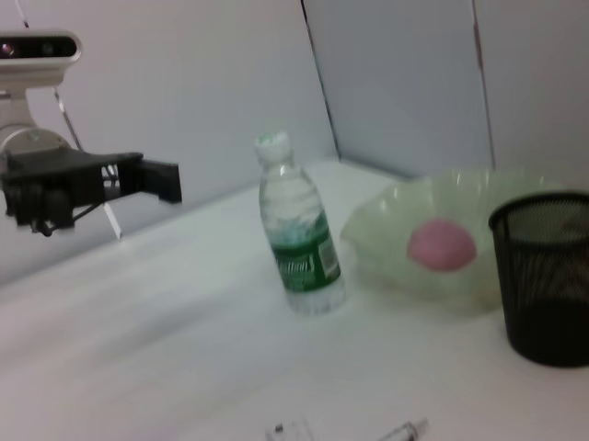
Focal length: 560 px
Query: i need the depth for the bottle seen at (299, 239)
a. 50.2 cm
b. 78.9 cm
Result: a
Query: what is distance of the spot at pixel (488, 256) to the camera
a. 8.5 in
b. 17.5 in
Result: b
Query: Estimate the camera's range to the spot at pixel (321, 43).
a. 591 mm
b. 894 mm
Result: b
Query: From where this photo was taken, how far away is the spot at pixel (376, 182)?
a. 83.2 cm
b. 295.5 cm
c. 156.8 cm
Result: a
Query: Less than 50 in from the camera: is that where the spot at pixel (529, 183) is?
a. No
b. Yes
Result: b
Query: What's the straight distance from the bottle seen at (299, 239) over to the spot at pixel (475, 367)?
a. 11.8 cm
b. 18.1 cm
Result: b
